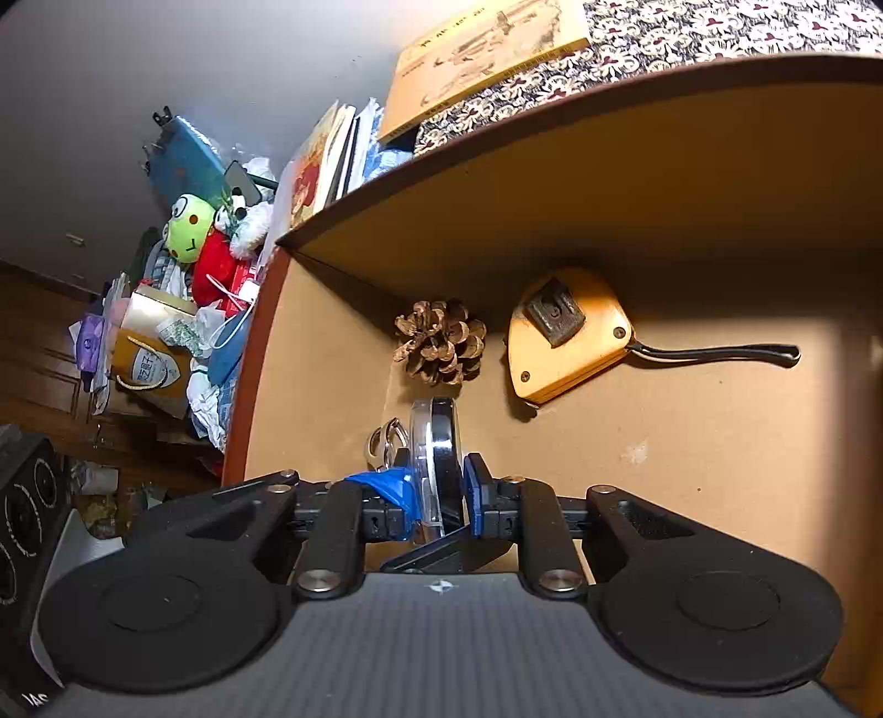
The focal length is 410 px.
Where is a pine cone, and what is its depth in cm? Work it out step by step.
Position in the image: (442, 340)
Opposite edges: (438, 383), (441, 300)
Size in the image = √((441 - 438)² + (383 - 300)²) = 83 px
Physical size ≈ 4.6 cm
Depth = focal length · physical size / size in the image = 410 · 4.6 / 83 = 22.7 cm
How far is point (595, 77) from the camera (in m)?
0.239
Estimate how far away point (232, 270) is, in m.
0.585
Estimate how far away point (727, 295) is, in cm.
15.4
